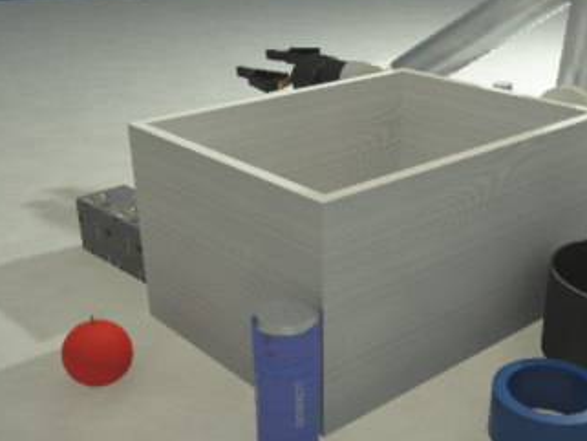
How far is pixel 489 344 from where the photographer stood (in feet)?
2.690

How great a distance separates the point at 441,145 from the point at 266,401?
50.0cm

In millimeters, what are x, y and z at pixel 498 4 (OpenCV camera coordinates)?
(251, -262, 990)

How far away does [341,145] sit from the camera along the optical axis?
3.294ft

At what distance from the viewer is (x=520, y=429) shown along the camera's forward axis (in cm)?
63.8

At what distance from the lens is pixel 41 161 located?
56.40 inches

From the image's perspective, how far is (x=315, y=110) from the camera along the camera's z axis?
0.961 metres

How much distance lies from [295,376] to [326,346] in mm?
50

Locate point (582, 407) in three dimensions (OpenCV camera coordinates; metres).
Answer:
(0.258, 0.166, 0.689)

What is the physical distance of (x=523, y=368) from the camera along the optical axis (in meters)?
0.699

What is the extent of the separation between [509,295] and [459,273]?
0.100m

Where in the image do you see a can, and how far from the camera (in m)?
[286, 381], 0.618 m

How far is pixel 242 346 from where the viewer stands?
75.9 cm

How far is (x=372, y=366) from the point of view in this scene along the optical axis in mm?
703
